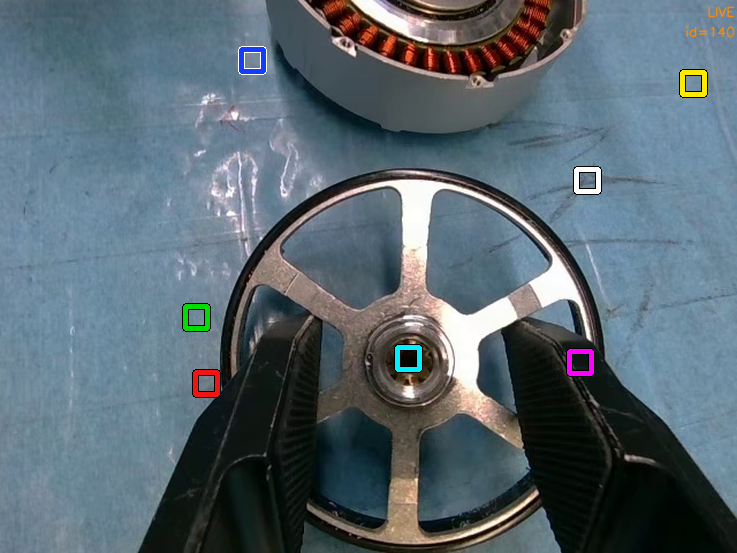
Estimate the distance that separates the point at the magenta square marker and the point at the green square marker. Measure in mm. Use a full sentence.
Going straight from the point at the magenta square marker to the point at the green square marker covers 88 mm.
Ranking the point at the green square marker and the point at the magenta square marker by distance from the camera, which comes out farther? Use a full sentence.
Of the point at the green square marker and the point at the magenta square marker, the more distant from the viewpoint is the point at the green square marker.
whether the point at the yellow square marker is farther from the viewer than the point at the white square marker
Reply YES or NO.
YES.
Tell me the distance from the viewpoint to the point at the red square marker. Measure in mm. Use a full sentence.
The point at the red square marker lies at roughly 110 mm from the camera.
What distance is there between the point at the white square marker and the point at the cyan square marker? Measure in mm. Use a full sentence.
Measured point to point, the point at the white square marker and the point at the cyan square marker are 96 mm apart.
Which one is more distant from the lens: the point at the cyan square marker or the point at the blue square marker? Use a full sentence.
For the point at the cyan square marker versus the point at the blue square marker, the deeper object is the point at the blue square marker.
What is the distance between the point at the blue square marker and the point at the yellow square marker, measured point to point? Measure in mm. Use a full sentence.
As the crow flies, the point at the blue square marker to the point at the yellow square marker is 163 mm.
